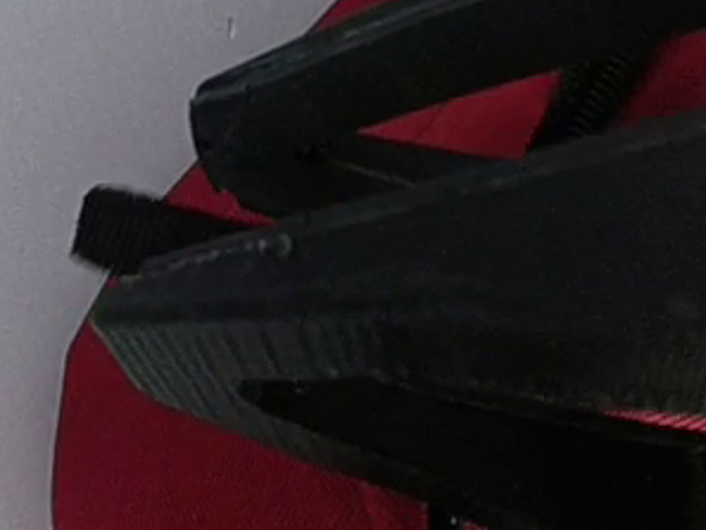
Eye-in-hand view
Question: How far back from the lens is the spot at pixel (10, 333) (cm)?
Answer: 17.6

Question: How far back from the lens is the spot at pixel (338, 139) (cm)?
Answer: 9.8

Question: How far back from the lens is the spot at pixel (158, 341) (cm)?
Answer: 7.6

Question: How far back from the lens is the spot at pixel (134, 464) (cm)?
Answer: 15.8

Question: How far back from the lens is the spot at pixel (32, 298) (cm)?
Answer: 17.9

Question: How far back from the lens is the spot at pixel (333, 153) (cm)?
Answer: 9.6

